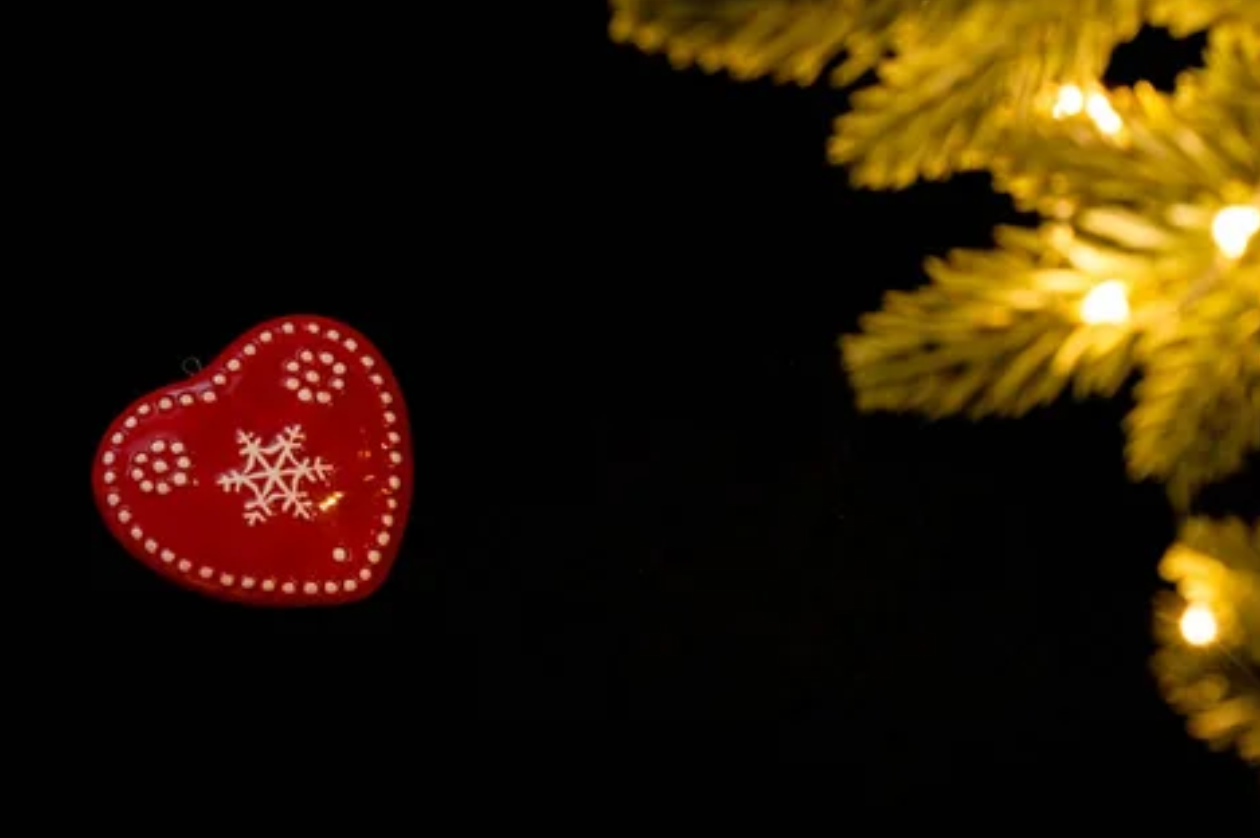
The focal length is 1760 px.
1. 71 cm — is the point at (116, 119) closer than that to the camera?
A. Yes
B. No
A
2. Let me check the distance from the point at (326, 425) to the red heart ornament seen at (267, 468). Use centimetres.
1.6 cm
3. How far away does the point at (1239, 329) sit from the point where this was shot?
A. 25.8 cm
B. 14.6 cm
A
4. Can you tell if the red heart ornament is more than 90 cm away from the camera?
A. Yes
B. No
B
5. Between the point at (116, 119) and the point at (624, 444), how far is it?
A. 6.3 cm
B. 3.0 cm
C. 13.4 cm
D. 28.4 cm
C
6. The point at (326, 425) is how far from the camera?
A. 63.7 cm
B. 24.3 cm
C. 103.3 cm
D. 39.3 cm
D
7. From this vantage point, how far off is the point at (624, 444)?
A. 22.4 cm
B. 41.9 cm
B
